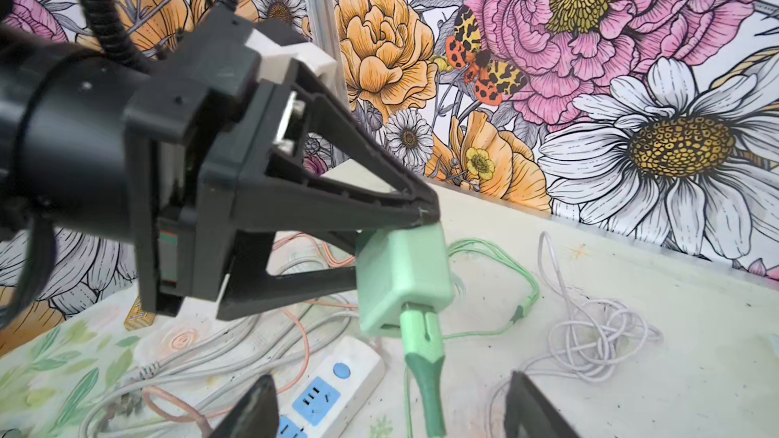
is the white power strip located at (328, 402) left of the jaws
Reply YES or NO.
YES

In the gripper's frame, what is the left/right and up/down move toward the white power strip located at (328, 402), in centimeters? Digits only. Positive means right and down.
[-5.5, 22.1]

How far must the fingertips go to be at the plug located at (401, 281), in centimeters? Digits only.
3.7

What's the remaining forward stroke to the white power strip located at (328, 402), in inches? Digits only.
5.8

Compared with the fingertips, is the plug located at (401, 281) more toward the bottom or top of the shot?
top

